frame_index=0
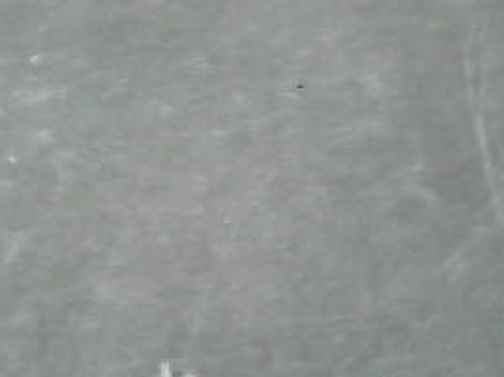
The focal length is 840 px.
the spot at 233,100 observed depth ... 0.48 meters
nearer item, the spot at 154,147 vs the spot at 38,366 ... The spot at 38,366
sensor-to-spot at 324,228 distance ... 0.37 meters
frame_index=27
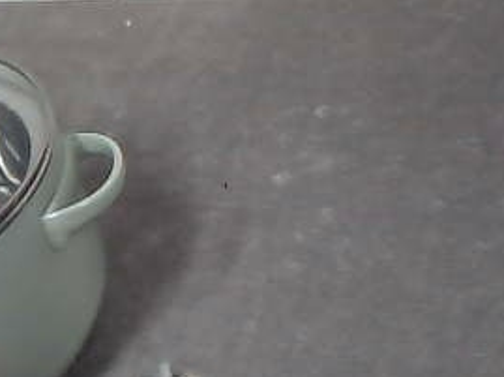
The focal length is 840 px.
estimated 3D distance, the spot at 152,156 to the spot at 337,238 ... 0.17 meters
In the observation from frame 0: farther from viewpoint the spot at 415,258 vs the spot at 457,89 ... The spot at 457,89
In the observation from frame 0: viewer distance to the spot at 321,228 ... 0.37 meters
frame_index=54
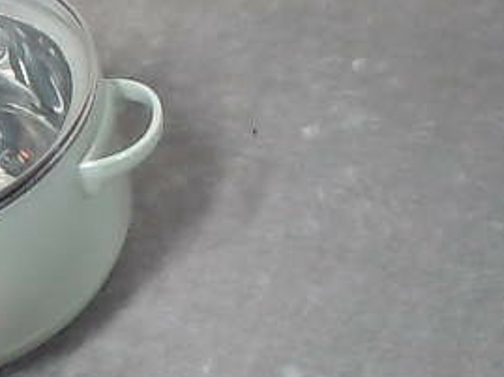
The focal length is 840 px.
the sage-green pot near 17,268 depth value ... 0.42 meters
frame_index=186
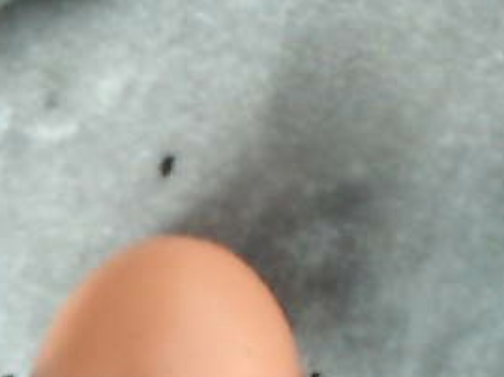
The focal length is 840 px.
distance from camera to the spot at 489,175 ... 0.14 meters
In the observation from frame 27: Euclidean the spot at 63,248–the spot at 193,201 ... 0.17 meters
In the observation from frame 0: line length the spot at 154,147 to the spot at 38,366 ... 0.17 meters
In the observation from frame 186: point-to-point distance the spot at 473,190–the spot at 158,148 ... 0.05 meters
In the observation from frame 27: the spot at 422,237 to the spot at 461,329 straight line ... 0.08 meters
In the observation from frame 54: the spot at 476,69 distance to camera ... 0.65 meters
